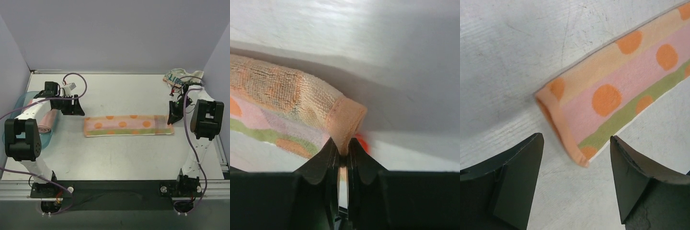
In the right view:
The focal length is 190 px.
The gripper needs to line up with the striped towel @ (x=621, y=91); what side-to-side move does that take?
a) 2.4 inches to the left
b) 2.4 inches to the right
b
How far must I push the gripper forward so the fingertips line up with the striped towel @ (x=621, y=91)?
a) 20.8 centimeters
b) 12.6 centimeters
b
